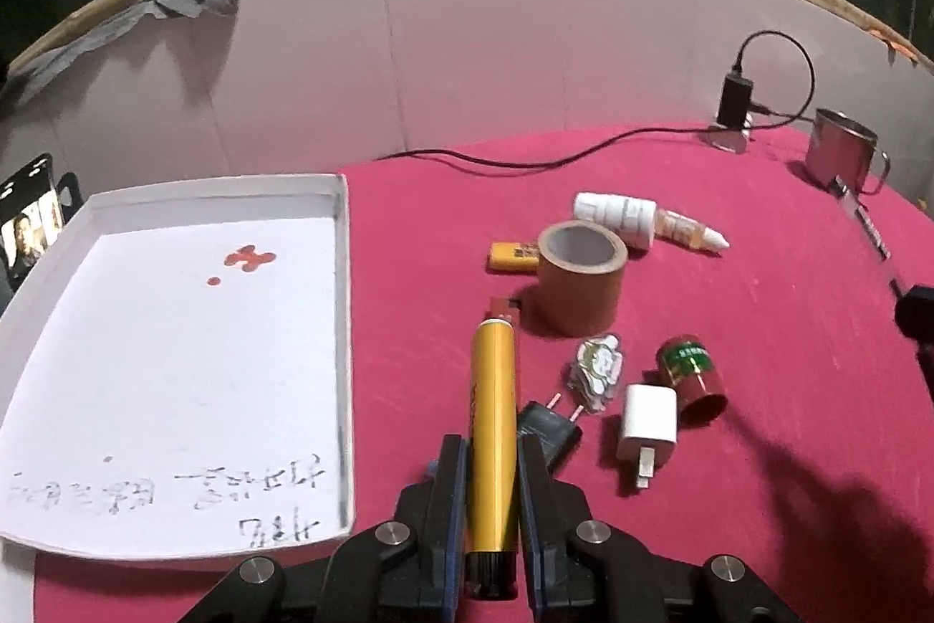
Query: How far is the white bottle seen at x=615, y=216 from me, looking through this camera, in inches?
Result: Seen from the camera, the white bottle seen at x=615, y=216 lies at a depth of 12 in.
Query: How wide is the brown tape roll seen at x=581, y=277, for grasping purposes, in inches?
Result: The brown tape roll seen at x=581, y=277 is approximately 2 in in width.
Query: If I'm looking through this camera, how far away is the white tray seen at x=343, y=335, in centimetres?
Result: The white tray seen at x=343, y=335 appears at a camera distance of 23 cm.
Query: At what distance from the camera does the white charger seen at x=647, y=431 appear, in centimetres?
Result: The distance from the camera to the white charger seen at x=647, y=431 is 18 cm.
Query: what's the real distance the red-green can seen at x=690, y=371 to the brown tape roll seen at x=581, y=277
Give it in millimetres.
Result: In the real scene, the red-green can seen at x=690, y=371 and the brown tape roll seen at x=581, y=277 are separated by 74 mm, point to point.
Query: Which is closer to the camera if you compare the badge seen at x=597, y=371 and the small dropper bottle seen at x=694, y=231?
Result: Of the badge seen at x=597, y=371 and the small dropper bottle seen at x=694, y=231, nearest the camera position is the badge.
